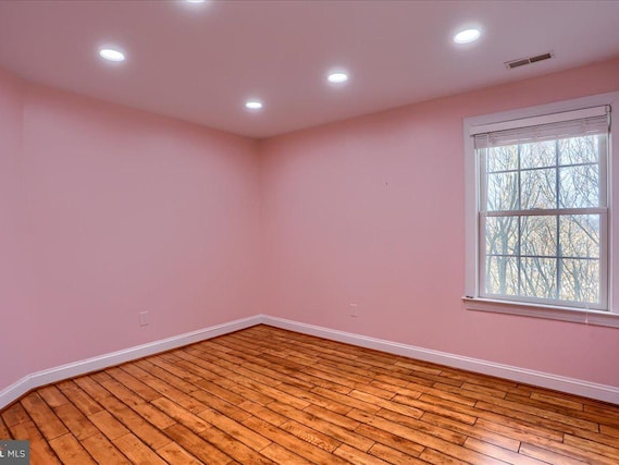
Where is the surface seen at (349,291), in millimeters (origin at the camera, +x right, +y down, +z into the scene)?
(459, 672, 4205)

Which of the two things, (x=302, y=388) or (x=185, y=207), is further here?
(x=185, y=207)

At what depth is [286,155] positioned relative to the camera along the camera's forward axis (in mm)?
4772

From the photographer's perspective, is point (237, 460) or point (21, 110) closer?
point (237, 460)

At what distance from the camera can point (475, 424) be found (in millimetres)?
2452

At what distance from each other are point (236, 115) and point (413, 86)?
73.2 inches

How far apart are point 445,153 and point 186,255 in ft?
9.70

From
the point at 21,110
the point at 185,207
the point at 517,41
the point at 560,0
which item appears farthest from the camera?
the point at 185,207

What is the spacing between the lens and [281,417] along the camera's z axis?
2.54 metres

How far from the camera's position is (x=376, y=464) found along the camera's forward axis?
6.67ft

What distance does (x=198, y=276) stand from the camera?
14.1 feet

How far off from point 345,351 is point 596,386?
2.12 m

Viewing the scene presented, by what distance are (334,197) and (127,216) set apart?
7.31ft

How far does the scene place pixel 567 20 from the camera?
2214 millimetres

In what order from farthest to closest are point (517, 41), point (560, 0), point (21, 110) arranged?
point (21, 110) > point (517, 41) > point (560, 0)

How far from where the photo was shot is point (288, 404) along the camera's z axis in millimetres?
2734

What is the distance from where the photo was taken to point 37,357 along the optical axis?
302cm

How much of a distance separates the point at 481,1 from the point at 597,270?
217 cm

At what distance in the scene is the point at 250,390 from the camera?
2984 millimetres

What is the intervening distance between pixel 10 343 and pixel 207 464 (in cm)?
192

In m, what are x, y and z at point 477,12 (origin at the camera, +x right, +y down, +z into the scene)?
(0.96, -1.26, 2.13)

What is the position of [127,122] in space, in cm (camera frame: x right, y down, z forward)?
(-182, -110, 363)
